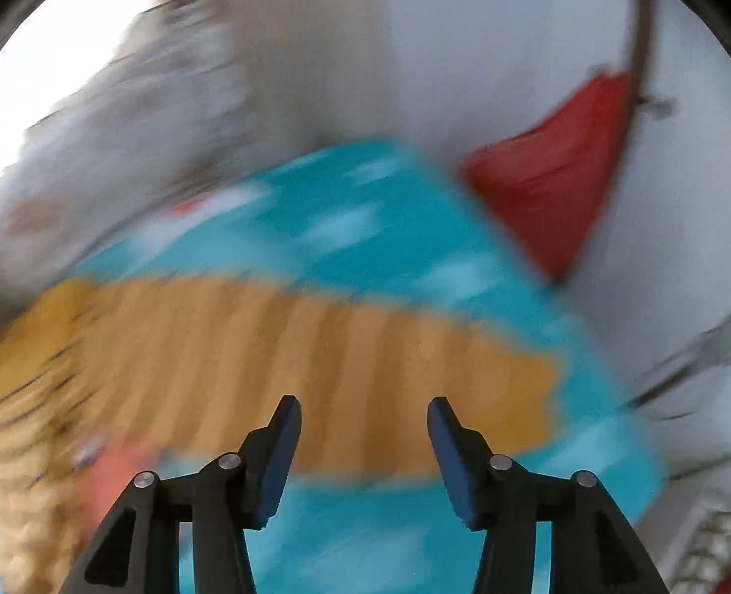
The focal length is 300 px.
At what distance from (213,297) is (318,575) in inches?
8.00

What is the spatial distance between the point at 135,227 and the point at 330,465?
36.3 cm

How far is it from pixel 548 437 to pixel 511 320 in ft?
0.269

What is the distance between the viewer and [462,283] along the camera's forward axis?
21.2 centimetres

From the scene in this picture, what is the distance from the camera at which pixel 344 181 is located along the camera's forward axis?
308 mm

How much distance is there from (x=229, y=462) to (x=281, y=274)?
0.171 m

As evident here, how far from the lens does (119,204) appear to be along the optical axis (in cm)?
27.2

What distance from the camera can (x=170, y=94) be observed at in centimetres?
22.4

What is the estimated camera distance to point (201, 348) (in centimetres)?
19.0

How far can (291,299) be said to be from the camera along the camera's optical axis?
211 mm

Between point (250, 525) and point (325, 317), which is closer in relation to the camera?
point (250, 525)

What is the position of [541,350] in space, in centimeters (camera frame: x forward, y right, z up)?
(17.4, 11.6, -3.3)

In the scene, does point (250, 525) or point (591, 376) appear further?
point (591, 376)

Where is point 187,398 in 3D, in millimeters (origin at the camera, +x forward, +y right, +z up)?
(167, -117, -65)

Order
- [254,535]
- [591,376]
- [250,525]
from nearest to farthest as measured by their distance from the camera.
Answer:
[250,525] < [254,535] < [591,376]

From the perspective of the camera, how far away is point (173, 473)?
0.135 meters

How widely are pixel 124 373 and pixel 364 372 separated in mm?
194

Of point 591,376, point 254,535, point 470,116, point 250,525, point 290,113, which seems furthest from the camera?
point 470,116

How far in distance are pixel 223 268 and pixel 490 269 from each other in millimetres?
215

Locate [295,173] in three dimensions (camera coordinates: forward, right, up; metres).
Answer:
(0.331, -0.081, 0.146)

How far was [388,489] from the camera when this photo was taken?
131 mm

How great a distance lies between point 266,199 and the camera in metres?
0.297
